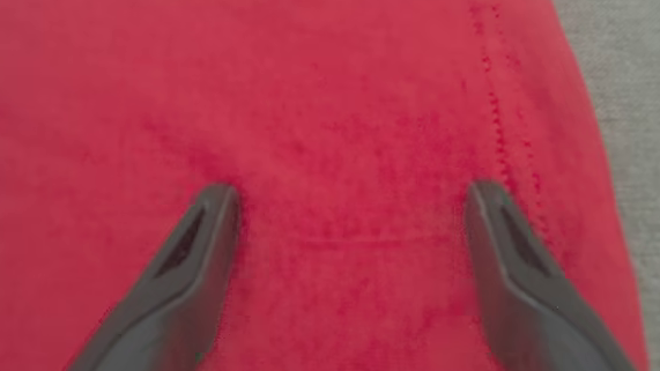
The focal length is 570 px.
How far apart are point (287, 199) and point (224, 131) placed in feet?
0.064

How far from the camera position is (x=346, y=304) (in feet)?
0.296

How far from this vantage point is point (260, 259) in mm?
96

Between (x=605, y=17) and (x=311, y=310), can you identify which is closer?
(x=311, y=310)

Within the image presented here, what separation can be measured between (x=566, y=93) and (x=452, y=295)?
0.156 ft

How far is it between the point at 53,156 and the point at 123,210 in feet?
0.063

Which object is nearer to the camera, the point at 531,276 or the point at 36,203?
the point at 531,276

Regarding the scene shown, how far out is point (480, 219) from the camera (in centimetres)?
9.1

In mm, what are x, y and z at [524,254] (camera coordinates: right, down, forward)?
(29, 10, 86)

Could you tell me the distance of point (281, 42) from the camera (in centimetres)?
12.1

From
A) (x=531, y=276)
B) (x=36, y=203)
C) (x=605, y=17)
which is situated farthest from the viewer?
(x=605, y=17)

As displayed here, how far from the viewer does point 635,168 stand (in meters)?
0.099

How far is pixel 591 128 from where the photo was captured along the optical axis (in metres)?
0.104

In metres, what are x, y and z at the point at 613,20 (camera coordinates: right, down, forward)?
(0.062, -0.036, 0.121)

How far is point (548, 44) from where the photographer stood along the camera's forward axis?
0.115 metres

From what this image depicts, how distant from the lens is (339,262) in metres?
0.094

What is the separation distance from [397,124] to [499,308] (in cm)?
4.1

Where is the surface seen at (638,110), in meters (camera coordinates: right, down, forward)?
(0.058, -0.014, 0.106)

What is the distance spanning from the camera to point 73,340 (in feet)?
0.289

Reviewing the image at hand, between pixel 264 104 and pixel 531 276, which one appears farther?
pixel 264 104

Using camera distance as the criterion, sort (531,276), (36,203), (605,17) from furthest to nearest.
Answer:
(605,17), (36,203), (531,276)

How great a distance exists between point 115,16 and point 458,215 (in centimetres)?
8.7
